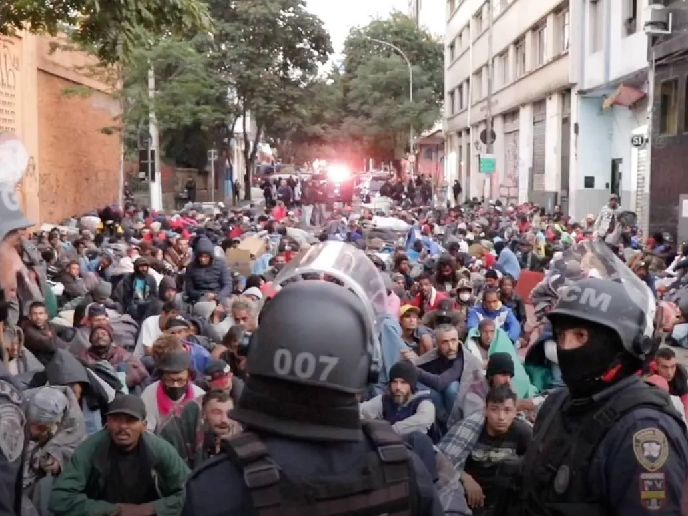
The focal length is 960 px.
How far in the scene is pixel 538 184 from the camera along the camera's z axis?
30.5 meters

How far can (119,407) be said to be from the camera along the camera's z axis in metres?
4.84

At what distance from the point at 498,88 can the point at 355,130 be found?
1557 cm

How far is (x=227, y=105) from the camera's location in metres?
35.1

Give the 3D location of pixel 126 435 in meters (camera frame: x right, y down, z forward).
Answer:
(-1.12, 0.91, 4.87)

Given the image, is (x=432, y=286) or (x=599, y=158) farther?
(x=599, y=158)

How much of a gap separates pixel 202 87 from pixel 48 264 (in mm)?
13482

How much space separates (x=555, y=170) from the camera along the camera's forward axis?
1090 inches

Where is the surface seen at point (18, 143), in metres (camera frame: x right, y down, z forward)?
(-0.84, -0.30, 2.41)

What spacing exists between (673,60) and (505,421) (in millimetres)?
14948

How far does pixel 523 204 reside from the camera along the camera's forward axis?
29.3m

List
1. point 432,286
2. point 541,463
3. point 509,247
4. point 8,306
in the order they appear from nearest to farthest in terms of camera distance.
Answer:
point 8,306 < point 541,463 < point 432,286 < point 509,247

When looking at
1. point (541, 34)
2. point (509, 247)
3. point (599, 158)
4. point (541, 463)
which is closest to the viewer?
point (541, 463)

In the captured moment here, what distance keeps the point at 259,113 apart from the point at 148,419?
29.9 m

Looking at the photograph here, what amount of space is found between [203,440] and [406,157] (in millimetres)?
54614

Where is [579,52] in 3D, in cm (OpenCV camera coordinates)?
(596, -523, 2478)

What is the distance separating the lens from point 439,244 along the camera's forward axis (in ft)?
56.8

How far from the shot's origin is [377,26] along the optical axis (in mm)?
54896

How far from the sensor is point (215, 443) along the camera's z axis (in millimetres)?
5415

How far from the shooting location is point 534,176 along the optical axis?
3096cm

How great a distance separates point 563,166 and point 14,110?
1529 cm

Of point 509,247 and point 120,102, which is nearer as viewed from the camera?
point 509,247

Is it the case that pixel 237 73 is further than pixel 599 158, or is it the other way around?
pixel 237 73
